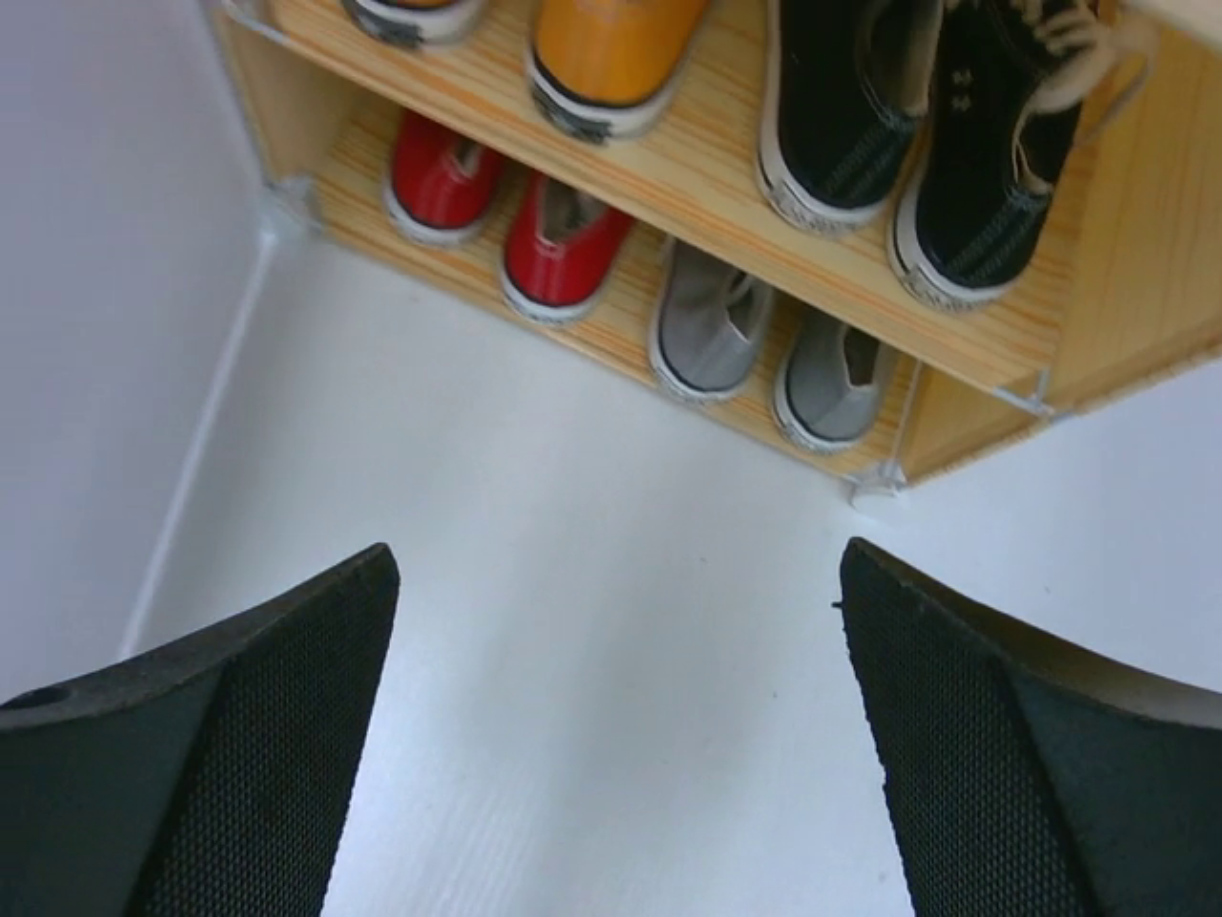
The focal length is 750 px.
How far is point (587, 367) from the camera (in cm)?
47.1
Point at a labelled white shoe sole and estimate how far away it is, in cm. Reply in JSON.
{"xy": [413, 230], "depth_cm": 43.3}
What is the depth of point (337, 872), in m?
0.368
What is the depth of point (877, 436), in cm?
48.1
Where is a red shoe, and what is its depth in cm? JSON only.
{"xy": [566, 237], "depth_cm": 40.5}
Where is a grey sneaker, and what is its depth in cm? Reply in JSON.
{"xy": [715, 310], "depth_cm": 42.1}
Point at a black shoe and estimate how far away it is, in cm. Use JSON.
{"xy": [850, 62], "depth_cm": 30.3}
